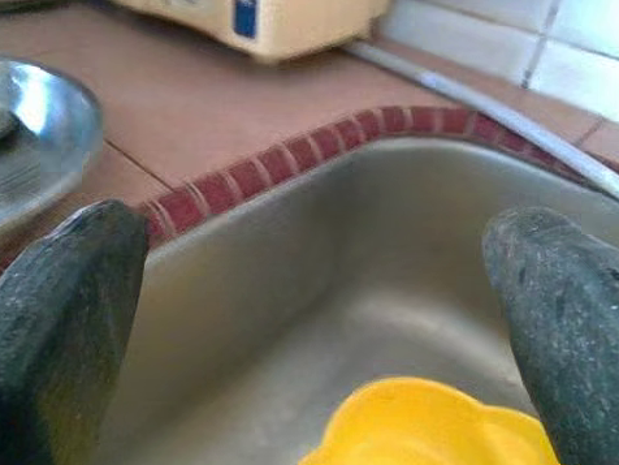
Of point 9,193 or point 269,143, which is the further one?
point 269,143

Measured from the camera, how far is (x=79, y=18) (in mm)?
377

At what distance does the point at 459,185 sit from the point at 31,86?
0.779 feet

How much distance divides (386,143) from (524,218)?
0.22m

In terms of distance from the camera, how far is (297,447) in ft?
1.01

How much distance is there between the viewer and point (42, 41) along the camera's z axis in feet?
1.11

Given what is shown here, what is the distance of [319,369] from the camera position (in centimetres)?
34.3

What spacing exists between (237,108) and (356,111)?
71 millimetres

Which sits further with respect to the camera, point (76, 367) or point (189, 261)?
point (189, 261)

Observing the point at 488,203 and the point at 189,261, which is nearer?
the point at 189,261

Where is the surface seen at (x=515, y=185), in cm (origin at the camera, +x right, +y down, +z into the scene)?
(11.9, -2.7, 30.3)

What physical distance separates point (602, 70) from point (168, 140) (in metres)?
0.28

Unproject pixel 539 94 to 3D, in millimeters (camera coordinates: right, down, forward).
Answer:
(159, -96, 360)

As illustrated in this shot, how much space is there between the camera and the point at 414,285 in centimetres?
36.1

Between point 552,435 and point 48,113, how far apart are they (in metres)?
0.22

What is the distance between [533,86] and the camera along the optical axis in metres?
0.36

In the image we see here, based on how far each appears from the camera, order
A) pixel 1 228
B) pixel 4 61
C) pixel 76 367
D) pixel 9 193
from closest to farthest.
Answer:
pixel 76 367 → pixel 1 228 → pixel 9 193 → pixel 4 61

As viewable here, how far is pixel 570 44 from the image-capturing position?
0.34m

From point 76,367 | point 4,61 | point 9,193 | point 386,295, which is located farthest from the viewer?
point 386,295

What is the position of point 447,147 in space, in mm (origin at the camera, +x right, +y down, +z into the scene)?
(83, -51, 312)

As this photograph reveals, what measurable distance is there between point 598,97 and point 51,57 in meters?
0.35

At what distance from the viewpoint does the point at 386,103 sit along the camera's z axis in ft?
1.06

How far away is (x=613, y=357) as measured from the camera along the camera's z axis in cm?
6.5
